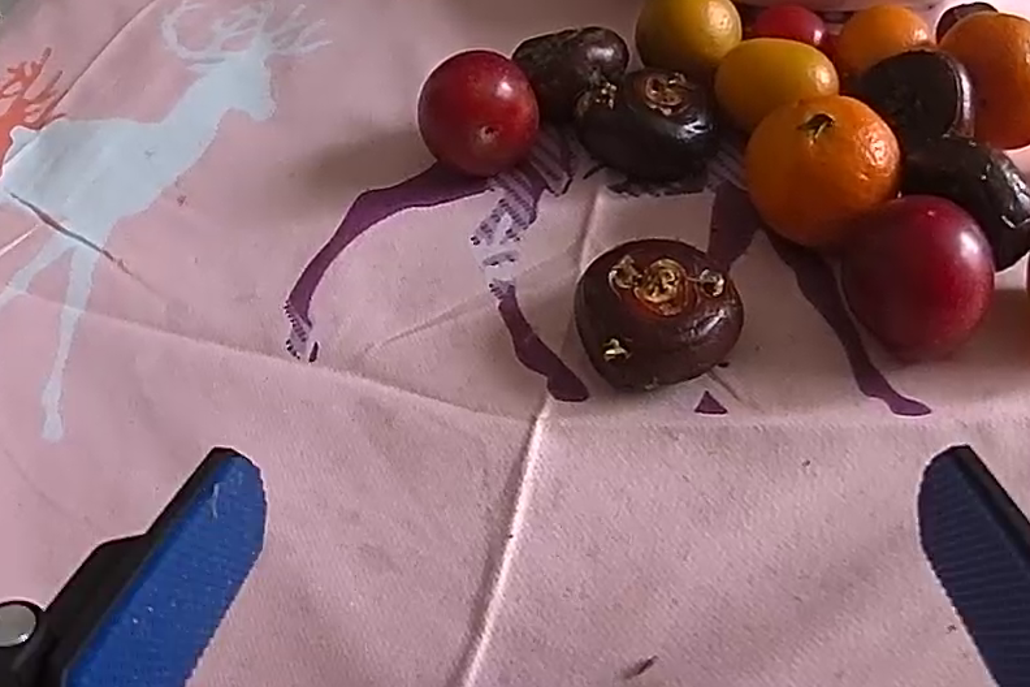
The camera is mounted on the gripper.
**For the red fruit @ <474, 115> to reach the dark fruit @ <654, 314>, which vertical direction in the image does it need to move?**
down

**Pretend the robot grabs the dark fruit @ <654, 314> and brings it to the red fruit @ <474, 115>. Does the gripper carry it left or right in the frame?**
left

**Would the dark fruit @ <654, 314> be too wide to fit between fingers spread 3.5 in apart?**
no

**Would you say the red fruit @ <474, 115> is narrower than 2.8 in?**
yes

